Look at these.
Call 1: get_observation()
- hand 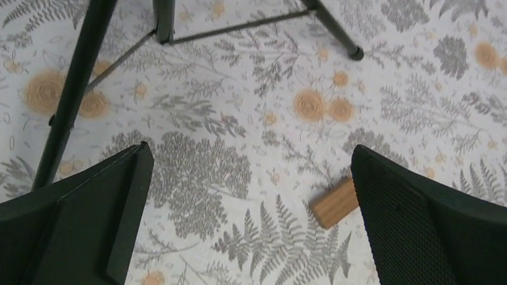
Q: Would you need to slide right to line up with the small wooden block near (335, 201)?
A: Yes.
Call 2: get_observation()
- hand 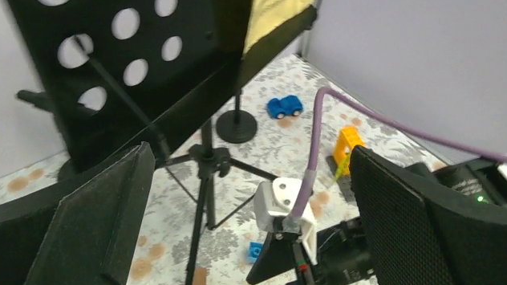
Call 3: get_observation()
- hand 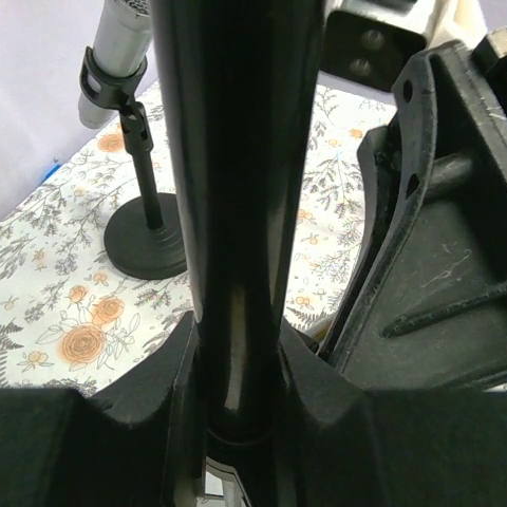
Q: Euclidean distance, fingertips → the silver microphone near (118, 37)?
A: 21.9 cm.
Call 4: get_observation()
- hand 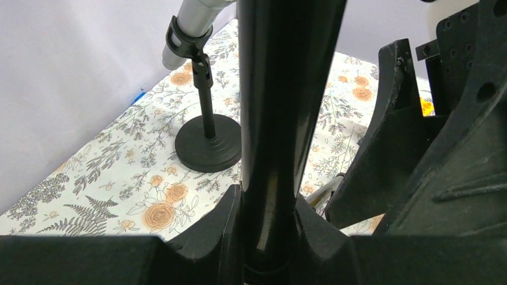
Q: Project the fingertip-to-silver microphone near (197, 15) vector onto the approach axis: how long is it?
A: 19.5 cm.
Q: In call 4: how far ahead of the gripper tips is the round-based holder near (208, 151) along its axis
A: 21.2 cm.
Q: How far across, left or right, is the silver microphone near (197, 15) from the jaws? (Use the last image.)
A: Left: 6.7 cm.
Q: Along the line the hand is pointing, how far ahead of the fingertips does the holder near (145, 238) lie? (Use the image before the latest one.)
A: 23.9 cm.
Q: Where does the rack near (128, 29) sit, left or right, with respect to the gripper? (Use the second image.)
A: Left.
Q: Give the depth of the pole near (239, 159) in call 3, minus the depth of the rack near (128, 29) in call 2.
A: -18.4 cm.
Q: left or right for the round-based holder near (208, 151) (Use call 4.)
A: Left.
